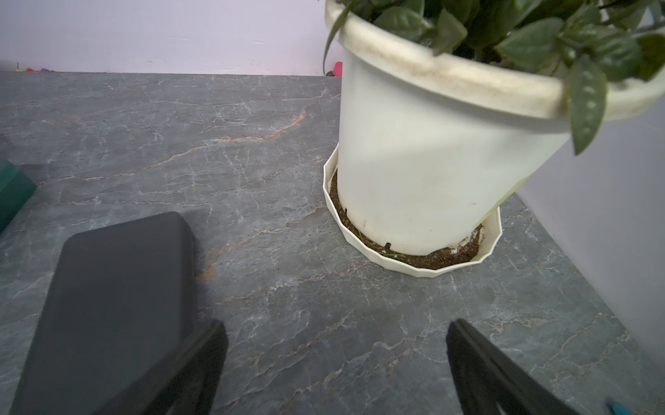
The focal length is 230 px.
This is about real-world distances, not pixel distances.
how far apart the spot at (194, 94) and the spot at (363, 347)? 346 millimetres
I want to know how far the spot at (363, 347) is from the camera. 151 millimetres
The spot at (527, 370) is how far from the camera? 151 millimetres
